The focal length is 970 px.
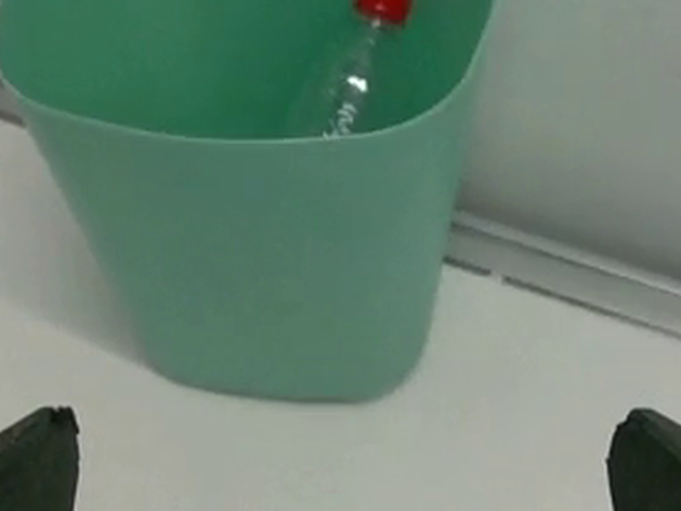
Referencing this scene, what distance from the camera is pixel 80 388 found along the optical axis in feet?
1.976

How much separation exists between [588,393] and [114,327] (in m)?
0.302

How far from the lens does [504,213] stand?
0.695 m

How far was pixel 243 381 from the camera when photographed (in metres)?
0.569

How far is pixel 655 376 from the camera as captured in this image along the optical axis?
595 mm

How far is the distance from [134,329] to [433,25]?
0.244 meters

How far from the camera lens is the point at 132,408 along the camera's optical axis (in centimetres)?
59.3

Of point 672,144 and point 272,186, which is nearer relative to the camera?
point 272,186

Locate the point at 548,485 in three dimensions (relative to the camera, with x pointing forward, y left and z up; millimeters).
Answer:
(557, -121, -134)

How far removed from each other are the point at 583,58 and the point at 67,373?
1.205ft

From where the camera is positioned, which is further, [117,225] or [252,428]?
[252,428]

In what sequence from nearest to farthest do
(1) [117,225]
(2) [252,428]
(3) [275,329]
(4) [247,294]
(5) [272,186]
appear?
1. (5) [272,186]
2. (1) [117,225]
3. (4) [247,294]
4. (3) [275,329]
5. (2) [252,428]

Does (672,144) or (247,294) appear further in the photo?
(672,144)

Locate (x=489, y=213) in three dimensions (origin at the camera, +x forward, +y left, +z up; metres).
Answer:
(0.700, -0.108, 0.030)

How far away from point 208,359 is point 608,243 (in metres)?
0.297

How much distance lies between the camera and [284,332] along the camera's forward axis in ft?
1.653

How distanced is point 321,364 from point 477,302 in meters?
0.139

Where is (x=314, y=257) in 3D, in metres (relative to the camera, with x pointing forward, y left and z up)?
(0.440, 0.012, -0.001)

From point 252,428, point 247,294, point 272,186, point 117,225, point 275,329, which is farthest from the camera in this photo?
point 252,428

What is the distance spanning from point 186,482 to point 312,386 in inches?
3.65

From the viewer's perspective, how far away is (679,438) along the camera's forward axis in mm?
124

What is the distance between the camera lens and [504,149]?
649mm

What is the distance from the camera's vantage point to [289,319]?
49.1 centimetres
